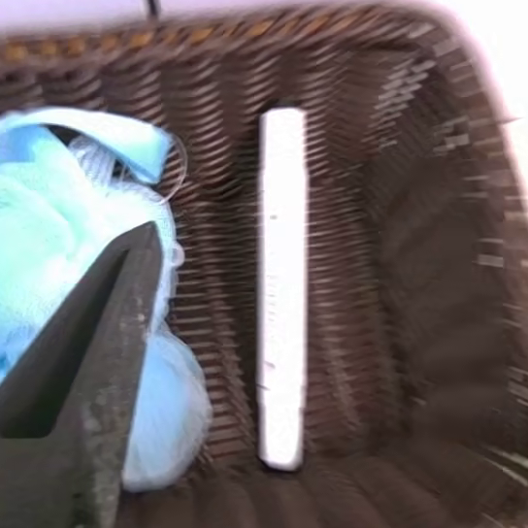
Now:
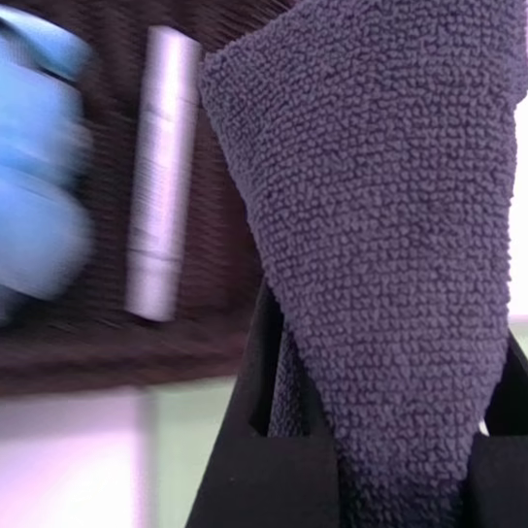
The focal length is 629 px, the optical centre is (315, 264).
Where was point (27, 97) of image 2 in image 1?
[123, 228]
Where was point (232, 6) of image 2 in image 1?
[358, 69]
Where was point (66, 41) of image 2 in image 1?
[155, 139]
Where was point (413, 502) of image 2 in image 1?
moved
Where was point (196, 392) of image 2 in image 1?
out of view
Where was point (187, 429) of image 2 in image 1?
out of view
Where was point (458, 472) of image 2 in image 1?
on the gripper
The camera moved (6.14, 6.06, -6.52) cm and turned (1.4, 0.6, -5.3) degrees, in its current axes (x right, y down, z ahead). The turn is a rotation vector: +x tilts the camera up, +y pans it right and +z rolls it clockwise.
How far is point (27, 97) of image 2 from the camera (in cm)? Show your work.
Match in image 1: (123, 228)
Lens distortion: small
With the camera's turn undone = (123, 228) rotated by (-1.4, -0.6, 5.3) degrees = (120, 225)
Shift in y = 225 - 97 = 128 px
Pixels from centre = 225 - 264 = -39 px
Depth = (focal length × move down - pixels from centre × move ahead) / shift = (629 × 6.06 - (-39) × (-6.52)) / 128 = (3811.74 - 254.28) / 128 = 3557.46 / 128 = 27.8 cm
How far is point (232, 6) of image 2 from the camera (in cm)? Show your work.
Match in image 1: (358, 69)
Lens distortion: small
With the camera's turn undone = (358, 69) rotated by (-1.4, -0.6, 5.3) degrees = (368, 90)
Shift in x = 368 - 232 = 136 px
Pixels from centre = 368 - 315 = 53 px
Depth = (focal length × move right - pixels from centre × move ahead) / shift = (629 × 6.14 - 53 × (-6.52)) / 136 = (3862.06 - (-345.56)) / 136 = 4207.62 / 136 = 30.9 cm
